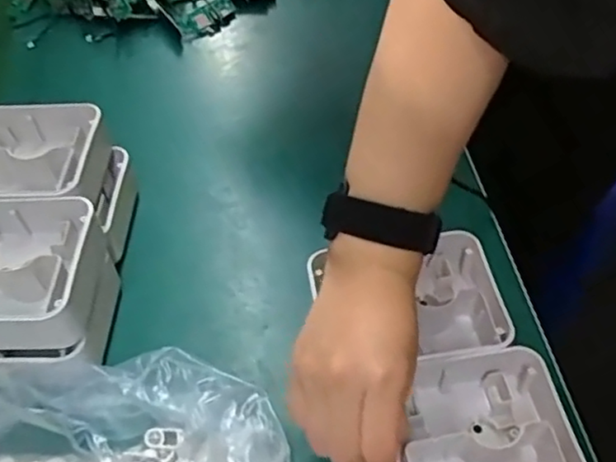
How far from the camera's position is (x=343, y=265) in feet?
1.178

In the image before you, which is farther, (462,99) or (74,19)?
(74,19)

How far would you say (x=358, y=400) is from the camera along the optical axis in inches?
12.59

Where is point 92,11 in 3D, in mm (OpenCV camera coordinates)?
(-235, -239, 705)

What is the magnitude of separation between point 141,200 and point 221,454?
25.4 centimetres

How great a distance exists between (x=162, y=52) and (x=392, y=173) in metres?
0.406

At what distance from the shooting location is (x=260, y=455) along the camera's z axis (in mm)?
364

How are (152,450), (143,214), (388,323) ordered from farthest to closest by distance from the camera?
(143,214)
(152,450)
(388,323)

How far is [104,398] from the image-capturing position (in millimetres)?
419

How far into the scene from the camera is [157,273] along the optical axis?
503 mm

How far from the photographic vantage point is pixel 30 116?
19.94 inches

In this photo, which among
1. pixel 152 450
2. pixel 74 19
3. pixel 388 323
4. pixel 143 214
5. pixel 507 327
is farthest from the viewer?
pixel 74 19

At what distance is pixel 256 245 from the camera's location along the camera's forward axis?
1.729ft

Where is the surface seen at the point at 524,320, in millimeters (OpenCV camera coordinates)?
(142, 59, 430)

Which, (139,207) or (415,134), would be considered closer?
(415,134)

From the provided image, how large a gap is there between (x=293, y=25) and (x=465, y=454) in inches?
19.43

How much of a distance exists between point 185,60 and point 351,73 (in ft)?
0.591

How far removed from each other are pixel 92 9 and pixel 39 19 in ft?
0.191

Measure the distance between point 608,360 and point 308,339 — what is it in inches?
7.18

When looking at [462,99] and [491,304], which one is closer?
[462,99]

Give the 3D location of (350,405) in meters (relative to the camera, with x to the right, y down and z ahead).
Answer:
(0.021, 0.086, 0.321)

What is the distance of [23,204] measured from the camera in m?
0.444

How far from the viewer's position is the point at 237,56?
69.1 centimetres
